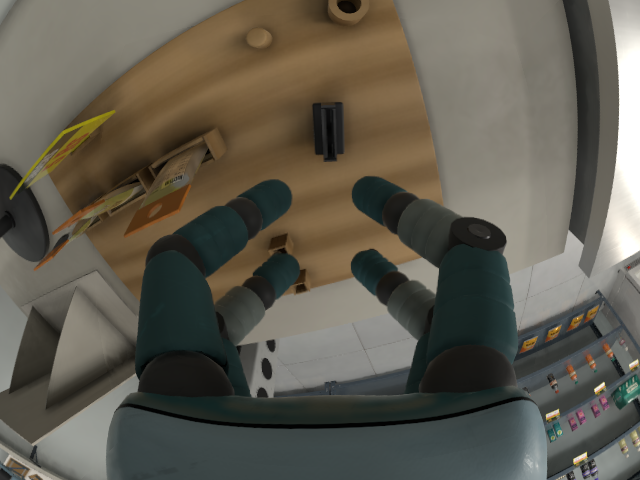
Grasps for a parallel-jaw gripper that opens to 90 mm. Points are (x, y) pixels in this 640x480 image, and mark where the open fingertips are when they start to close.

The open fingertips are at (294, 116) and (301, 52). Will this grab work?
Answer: No

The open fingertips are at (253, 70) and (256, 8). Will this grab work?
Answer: Yes

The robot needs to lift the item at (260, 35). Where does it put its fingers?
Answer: [[251, 59], [273, 19]]

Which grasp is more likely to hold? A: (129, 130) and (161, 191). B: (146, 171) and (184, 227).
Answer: B

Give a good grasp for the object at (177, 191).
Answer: [[148, 174], [183, 224]]

